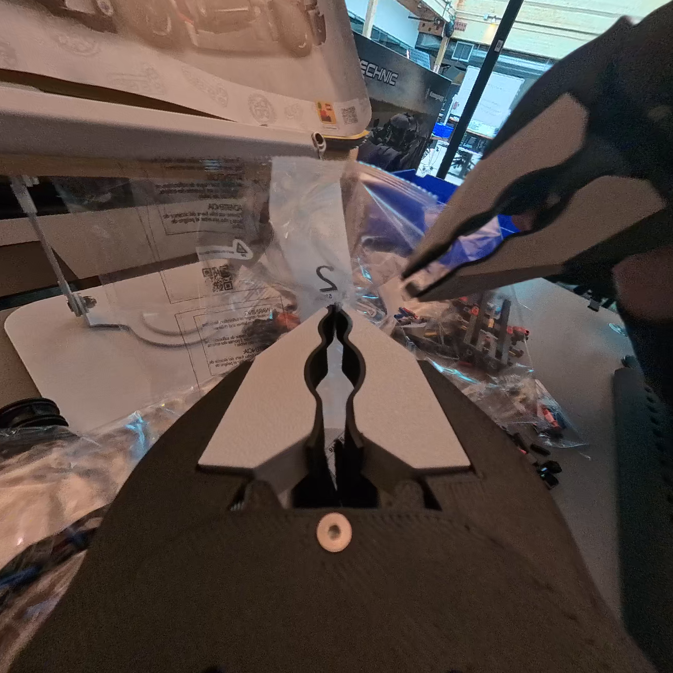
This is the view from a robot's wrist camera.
Work out how far point (582,296) is from the camera's viewpoint. In inches, please.

approx. 24.9 inches

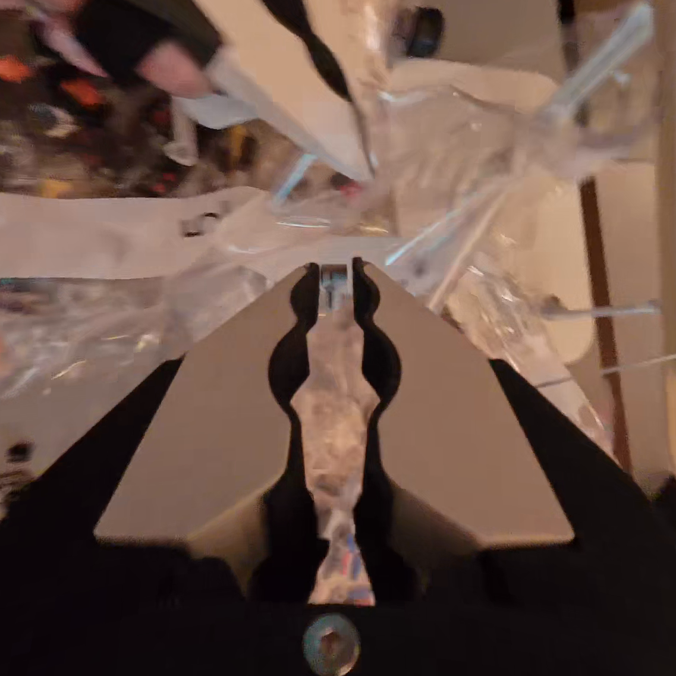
Work out how far point (54,266) is from the camera's viewpoint. In inches, please.

approx. 8.5 inches

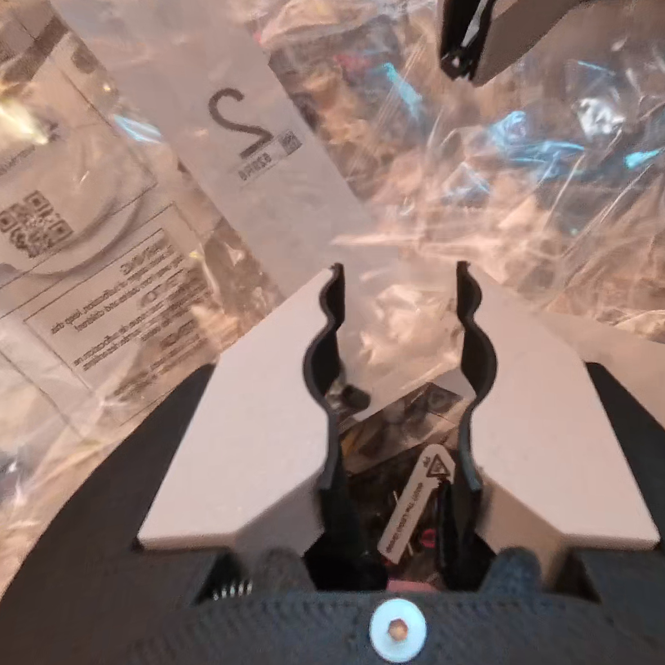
Work out how far point (311,321) is from the camera's viewpoint. In inches, please.

approx. 4.2 inches

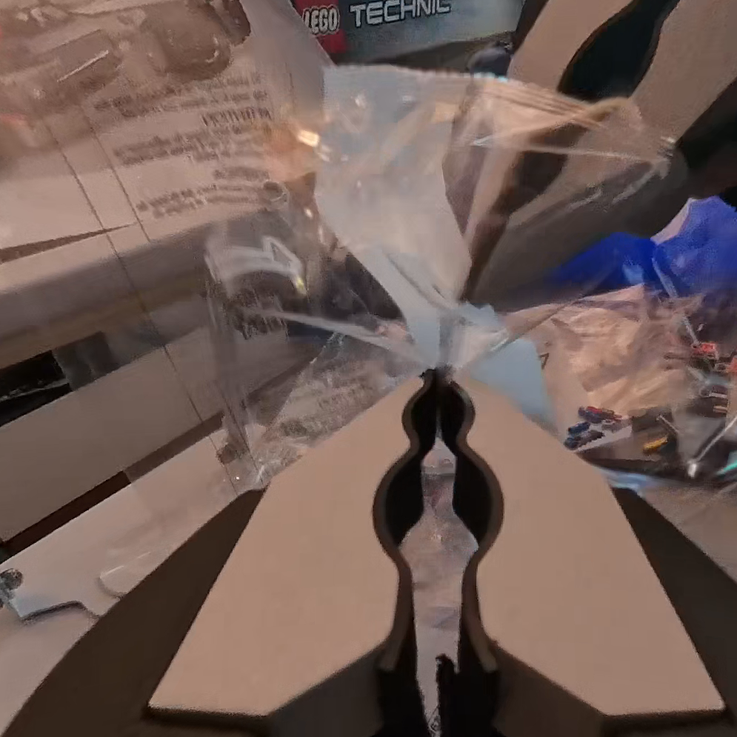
Work out how far point (362,644) is from the camera's viewpoint. In inches, please.

approx. 2.7 inches

